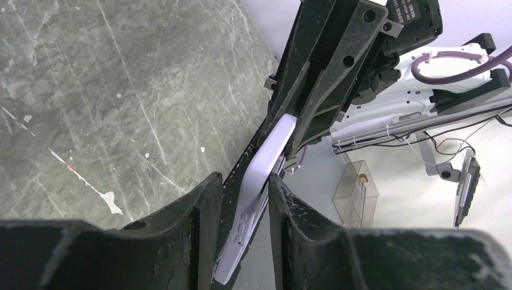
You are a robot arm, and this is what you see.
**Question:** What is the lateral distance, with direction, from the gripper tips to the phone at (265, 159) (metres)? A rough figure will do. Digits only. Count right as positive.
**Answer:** 0.01

